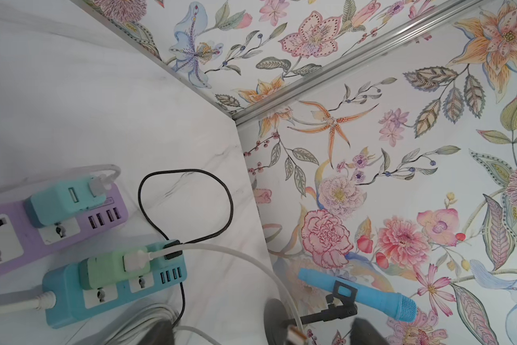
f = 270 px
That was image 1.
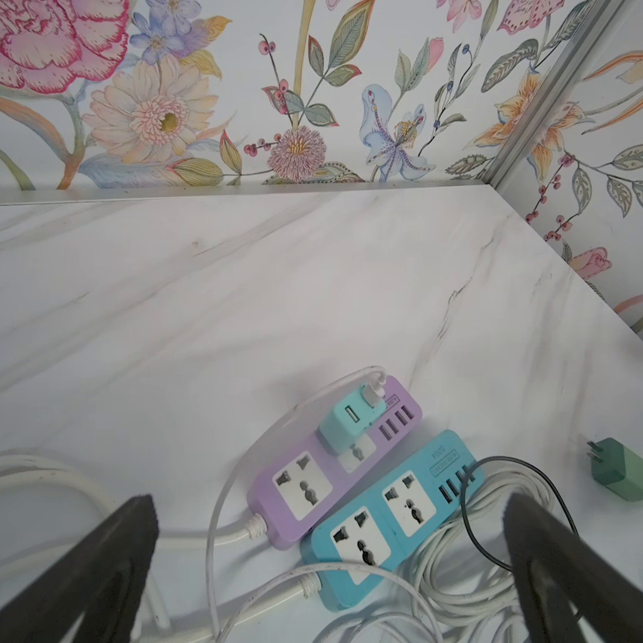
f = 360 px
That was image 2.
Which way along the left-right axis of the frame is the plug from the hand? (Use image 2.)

Right

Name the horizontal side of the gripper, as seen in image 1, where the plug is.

Left

